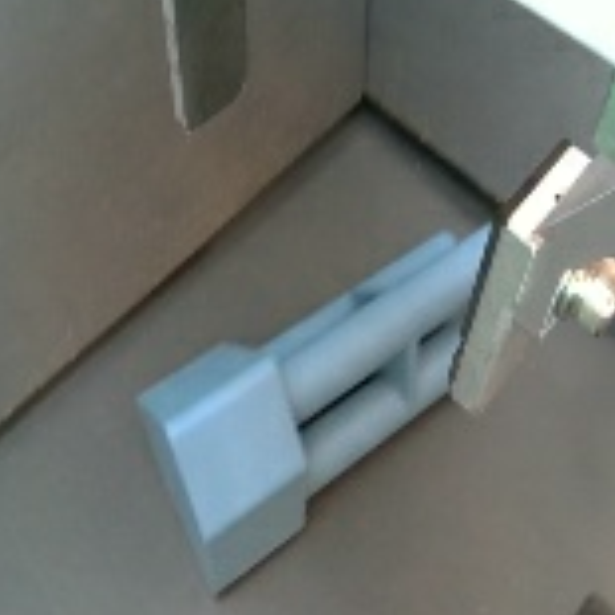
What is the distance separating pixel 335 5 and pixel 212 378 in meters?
0.20

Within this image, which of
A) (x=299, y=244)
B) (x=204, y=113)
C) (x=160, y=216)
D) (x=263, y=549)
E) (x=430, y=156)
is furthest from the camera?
(x=430, y=156)

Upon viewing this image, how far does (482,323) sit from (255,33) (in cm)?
23.6

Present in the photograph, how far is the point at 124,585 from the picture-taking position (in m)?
0.24

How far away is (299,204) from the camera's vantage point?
1.098ft

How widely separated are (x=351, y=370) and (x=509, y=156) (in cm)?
14.8

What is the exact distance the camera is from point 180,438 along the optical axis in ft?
0.64

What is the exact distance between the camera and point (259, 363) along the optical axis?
20.9cm

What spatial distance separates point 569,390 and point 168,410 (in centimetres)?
18.1

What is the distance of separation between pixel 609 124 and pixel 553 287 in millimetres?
22

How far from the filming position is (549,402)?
0.915ft

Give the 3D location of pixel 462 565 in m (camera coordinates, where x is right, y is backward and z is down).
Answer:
(0.061, -0.243, 0.076)

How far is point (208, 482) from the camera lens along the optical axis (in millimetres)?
200

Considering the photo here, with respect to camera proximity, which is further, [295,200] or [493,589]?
[295,200]

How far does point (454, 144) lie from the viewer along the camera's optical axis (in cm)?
33.8

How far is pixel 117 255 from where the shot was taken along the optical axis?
0.945ft

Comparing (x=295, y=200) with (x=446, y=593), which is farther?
(x=295, y=200)

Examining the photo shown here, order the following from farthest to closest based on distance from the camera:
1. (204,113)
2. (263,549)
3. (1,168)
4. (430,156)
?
(430,156)
(1,168)
(263,549)
(204,113)

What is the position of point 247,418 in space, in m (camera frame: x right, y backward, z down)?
(-0.020, -0.205, 0.028)

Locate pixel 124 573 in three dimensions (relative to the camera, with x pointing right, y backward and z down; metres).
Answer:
(-0.072, -0.241, 0.079)

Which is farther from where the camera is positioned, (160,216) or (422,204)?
(422,204)

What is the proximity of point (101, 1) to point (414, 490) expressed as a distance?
0.21 m

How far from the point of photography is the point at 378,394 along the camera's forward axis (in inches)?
9.97
